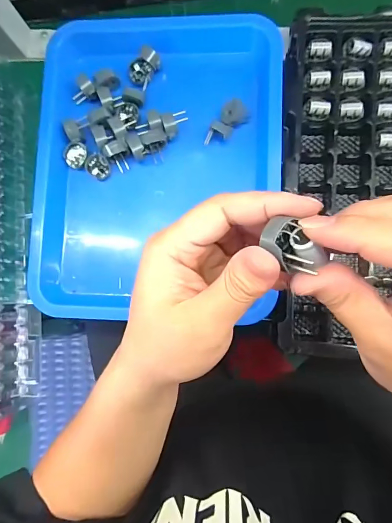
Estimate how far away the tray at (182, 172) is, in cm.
40.6
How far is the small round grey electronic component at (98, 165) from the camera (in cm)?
41.2
